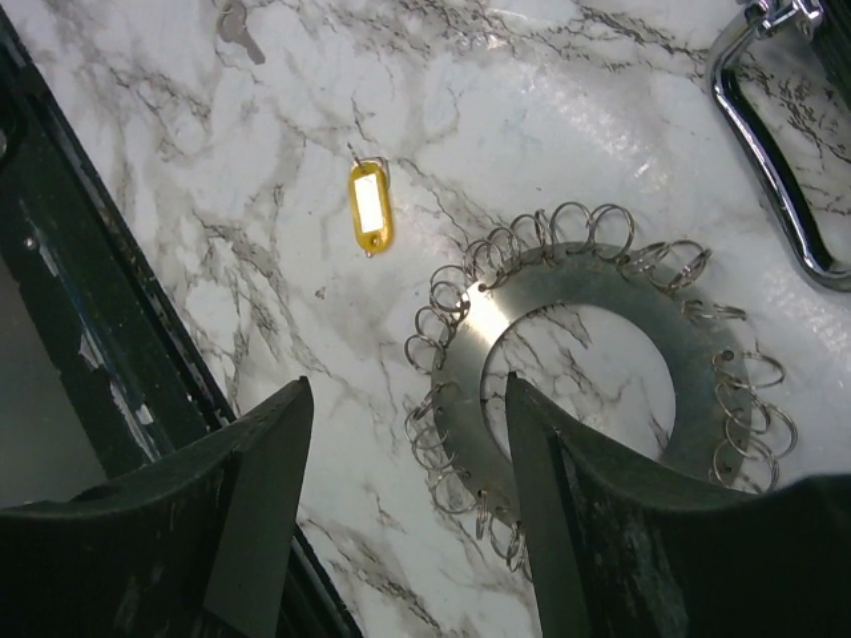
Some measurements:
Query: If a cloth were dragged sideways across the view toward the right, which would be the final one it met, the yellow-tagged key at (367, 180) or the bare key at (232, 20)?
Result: the yellow-tagged key
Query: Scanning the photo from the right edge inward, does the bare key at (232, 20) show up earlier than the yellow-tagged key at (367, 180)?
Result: no
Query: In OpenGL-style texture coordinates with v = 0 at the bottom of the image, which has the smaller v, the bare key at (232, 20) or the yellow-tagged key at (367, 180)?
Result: the yellow-tagged key
